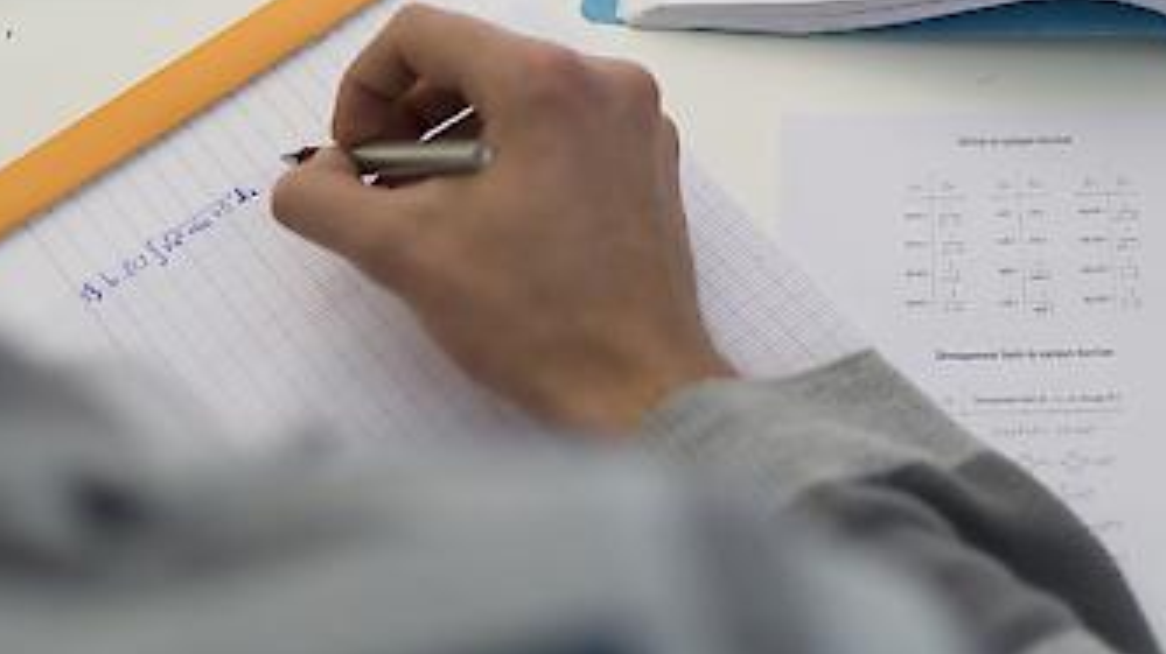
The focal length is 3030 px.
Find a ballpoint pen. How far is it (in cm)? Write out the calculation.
Position in the image: (411, 159)
Edge pixels: (285, 159), (495, 159)
Span in pixels = 495 - 285 = 210 px
Physical span ≈ 6.0 cm
Depth = focal length × physical span / span in pixels = 3030 × 6.0 / 210 = 86.6 cm
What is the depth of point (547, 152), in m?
0.865
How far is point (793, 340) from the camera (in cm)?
88.2
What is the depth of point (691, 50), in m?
0.949
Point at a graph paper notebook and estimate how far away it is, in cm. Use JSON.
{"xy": [243, 281], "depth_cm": 88.7}
